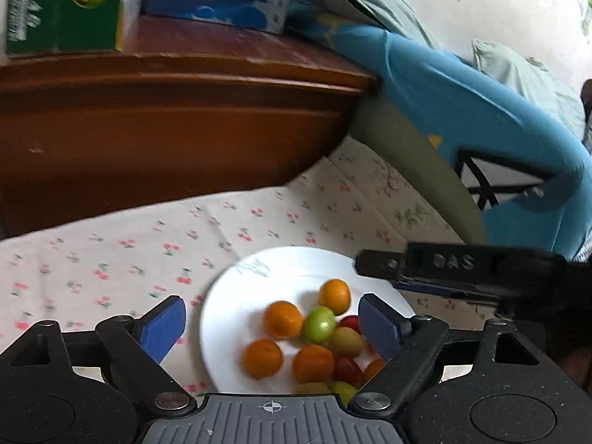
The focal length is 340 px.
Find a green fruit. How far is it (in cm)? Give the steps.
Pixel: (319, 324)
Edge pixels: (303, 321), (335, 330)
Size in pixels = √((335 - 303)² + (330 - 321)²) = 33 px
True size ≈ 2.7 cm
Distance from the camera = focal length × true size / size in pixels = 340 × 2.7 / 33 = 27.8 cm
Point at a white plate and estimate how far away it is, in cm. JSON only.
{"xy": [236, 291], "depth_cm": 29.3}
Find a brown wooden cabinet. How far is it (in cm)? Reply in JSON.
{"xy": [162, 139], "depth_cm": 35.1}
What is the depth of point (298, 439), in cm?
5.1
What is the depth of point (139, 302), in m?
0.269
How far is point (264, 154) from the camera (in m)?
0.422
